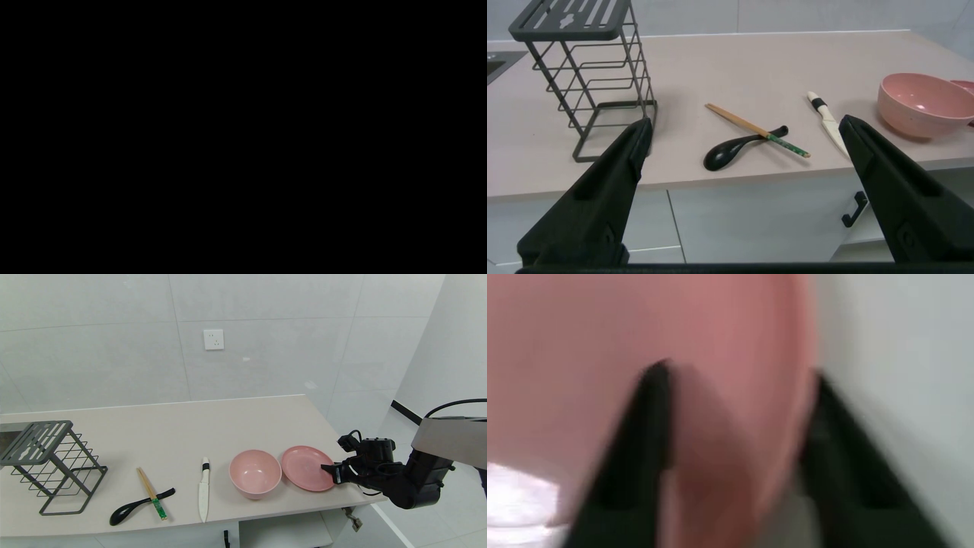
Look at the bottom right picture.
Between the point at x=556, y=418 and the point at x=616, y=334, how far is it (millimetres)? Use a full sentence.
The real-world distance between the point at x=616, y=334 and the point at x=556, y=418 is approximately 38 millimetres.
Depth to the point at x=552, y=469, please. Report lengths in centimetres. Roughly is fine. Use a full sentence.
Measured from the camera, the point at x=552, y=469 is 15 centimetres away.
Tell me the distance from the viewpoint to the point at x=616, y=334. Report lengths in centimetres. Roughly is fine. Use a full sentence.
In camera coordinates, the point at x=616, y=334 has a depth of 16 centimetres.
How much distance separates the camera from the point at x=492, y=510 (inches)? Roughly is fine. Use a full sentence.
The distance between the lens and the point at x=492, y=510 is 6 inches.
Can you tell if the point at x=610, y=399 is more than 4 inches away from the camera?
yes
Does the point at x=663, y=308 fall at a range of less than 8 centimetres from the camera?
no
